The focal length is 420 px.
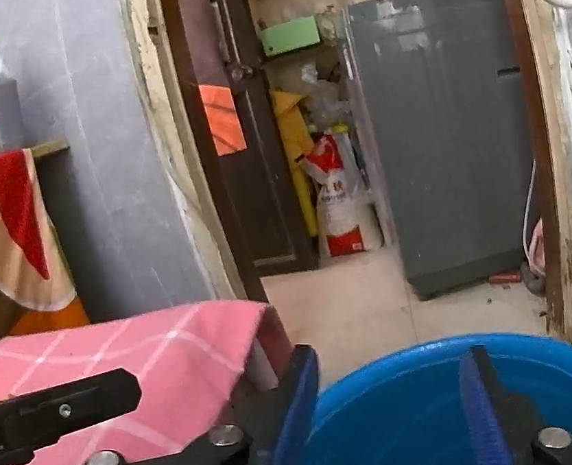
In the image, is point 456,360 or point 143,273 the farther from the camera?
point 143,273

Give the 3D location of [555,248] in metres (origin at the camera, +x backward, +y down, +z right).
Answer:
(-0.756, 0.032, 0.563)

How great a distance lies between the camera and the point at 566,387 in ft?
0.81

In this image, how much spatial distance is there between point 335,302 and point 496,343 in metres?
1.07

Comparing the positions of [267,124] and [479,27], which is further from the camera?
[267,124]

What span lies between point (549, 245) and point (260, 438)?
90.8cm

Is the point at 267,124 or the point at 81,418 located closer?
the point at 81,418

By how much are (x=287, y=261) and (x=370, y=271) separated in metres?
0.35

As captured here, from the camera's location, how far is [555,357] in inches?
10.26

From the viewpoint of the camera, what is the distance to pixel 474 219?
3.502ft

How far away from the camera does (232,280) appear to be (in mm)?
844

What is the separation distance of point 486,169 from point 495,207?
0.11 meters

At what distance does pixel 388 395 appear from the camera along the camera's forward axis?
1.127 feet

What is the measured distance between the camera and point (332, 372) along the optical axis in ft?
3.43

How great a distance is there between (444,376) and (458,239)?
838mm

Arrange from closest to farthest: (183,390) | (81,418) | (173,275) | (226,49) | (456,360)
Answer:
(81,418), (183,390), (456,360), (173,275), (226,49)

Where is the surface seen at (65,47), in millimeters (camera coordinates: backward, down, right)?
(-715, -365, -469)

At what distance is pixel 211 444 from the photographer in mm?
82

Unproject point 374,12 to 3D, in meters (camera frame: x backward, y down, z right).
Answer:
(-0.930, -0.548, 0.192)

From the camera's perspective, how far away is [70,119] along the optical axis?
0.76 meters

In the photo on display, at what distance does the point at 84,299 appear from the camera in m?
0.89

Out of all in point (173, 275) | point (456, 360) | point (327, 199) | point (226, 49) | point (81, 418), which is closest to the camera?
point (81, 418)

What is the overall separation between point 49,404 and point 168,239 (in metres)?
0.71
